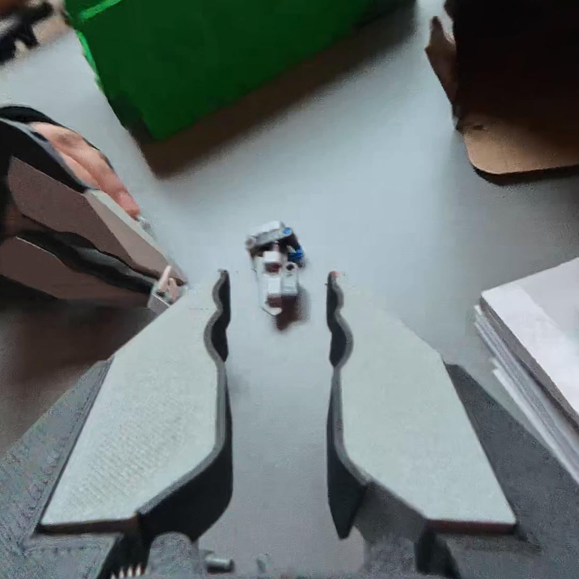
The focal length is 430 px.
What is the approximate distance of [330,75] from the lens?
1.193 ft

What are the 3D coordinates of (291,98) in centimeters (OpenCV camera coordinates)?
(0.2, -15.3, 35.9)

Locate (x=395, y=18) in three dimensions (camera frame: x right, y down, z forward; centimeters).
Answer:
(9.1, -23.1, 38.7)

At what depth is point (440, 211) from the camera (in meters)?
0.241

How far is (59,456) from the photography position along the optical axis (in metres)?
0.070

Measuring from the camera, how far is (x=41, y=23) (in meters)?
0.940

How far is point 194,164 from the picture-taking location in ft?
1.124

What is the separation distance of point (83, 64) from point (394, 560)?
2.145ft

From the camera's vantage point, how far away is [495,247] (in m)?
0.217

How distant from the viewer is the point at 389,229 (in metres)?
0.244

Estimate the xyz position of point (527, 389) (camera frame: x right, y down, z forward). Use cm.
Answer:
(9.4, 4.0, 16.7)

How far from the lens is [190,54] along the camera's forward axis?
33.8 centimetres

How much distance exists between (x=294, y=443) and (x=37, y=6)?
3.704 ft

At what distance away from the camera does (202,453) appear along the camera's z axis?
0.232 feet

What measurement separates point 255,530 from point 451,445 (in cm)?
12.4
